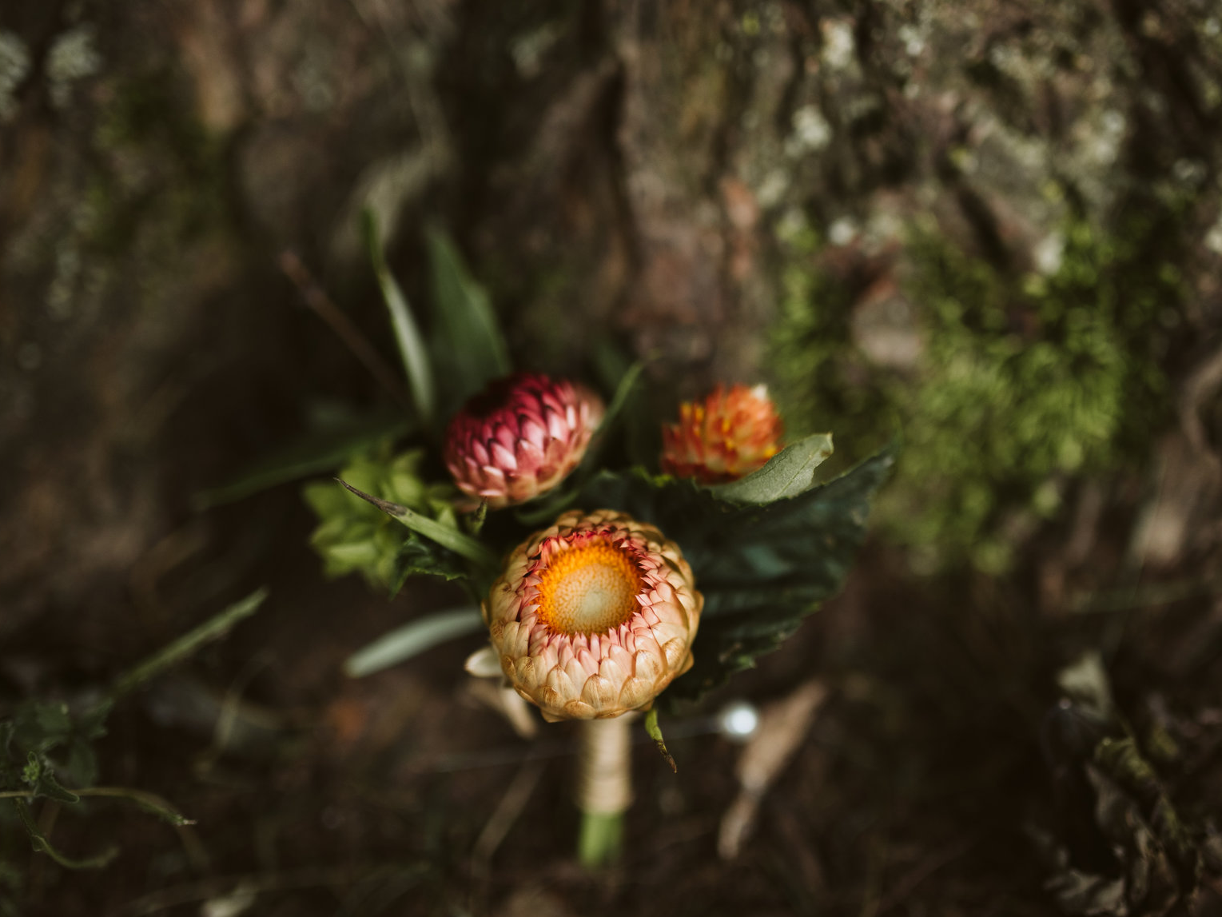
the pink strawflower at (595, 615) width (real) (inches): 1.1
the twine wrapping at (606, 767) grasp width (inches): 0.4
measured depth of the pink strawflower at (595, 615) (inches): 5.3
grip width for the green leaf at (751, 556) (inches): 1.0
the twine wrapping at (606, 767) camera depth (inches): 7.1
